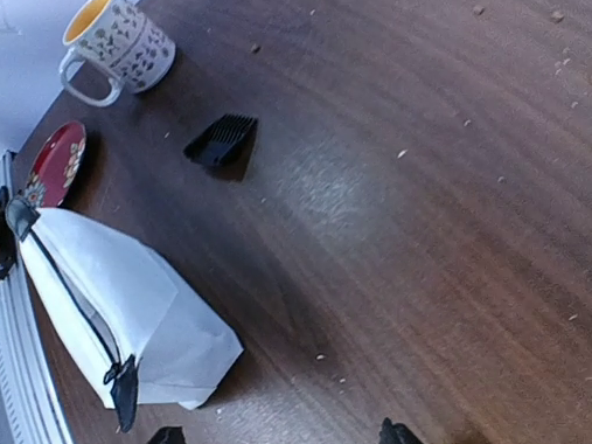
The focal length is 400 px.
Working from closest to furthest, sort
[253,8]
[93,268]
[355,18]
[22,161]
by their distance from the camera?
[93,268], [355,18], [253,8], [22,161]

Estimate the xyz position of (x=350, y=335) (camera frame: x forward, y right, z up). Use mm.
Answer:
(247, 36, -73)

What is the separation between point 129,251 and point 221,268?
7.6 centimetres

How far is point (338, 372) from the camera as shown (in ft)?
0.795

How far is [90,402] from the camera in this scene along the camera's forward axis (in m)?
0.326

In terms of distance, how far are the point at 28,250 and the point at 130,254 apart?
0.331 feet

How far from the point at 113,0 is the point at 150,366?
0.377m

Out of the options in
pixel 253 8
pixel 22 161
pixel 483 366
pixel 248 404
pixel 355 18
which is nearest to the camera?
pixel 483 366

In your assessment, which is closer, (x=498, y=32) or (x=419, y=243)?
(x=419, y=243)

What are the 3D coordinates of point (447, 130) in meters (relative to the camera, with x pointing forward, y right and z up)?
(0.266, 0.109, 0.066)

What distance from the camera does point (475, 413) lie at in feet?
0.646

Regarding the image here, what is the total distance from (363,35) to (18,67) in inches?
24.85

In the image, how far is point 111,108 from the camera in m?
0.486

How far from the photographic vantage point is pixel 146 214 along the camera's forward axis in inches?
14.70

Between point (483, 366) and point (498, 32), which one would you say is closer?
point (483, 366)

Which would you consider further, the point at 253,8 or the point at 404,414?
the point at 253,8

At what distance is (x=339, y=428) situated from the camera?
22.8 centimetres

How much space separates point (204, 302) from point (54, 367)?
232mm

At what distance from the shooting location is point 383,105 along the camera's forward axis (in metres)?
0.297

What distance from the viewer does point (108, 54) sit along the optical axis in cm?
38.3

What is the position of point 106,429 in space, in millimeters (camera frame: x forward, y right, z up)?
(307, -176, -194)

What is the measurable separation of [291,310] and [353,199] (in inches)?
3.52

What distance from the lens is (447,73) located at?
28.1 cm
